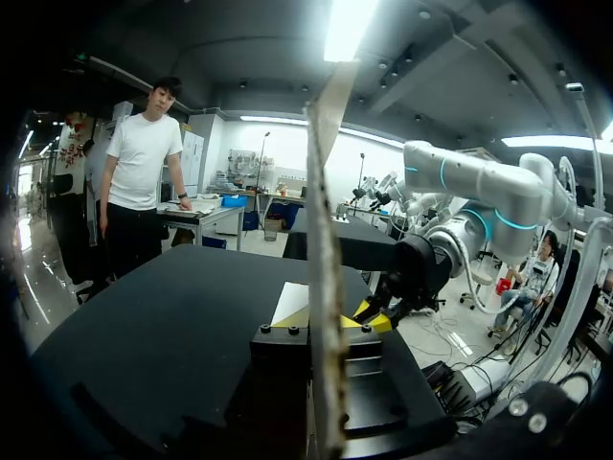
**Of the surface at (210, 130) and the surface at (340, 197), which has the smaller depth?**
It's the surface at (210, 130).

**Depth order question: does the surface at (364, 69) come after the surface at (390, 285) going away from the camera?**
Yes.

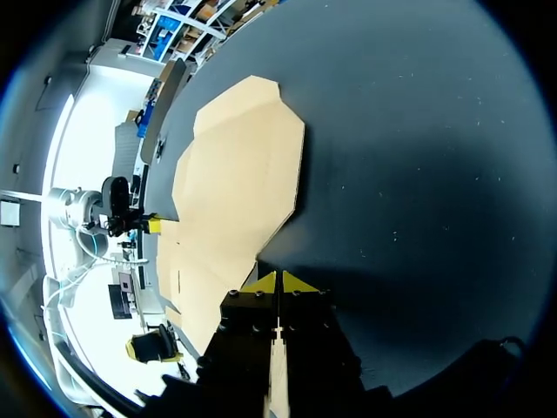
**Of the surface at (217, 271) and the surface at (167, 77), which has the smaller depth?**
It's the surface at (217, 271).

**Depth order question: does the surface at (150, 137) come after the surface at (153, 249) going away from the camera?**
Yes.

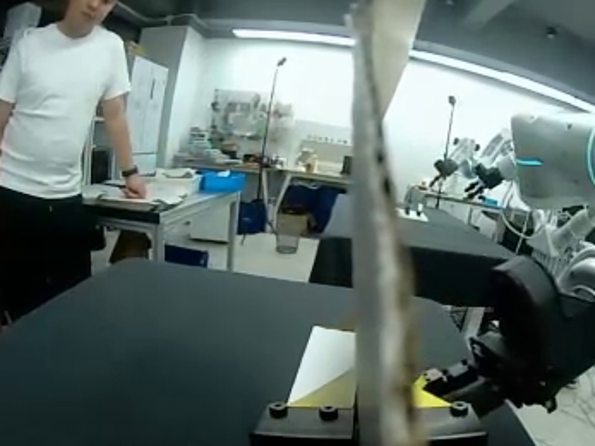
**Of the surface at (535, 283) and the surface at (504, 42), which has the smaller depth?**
It's the surface at (535, 283).

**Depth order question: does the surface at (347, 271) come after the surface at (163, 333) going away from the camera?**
Yes.

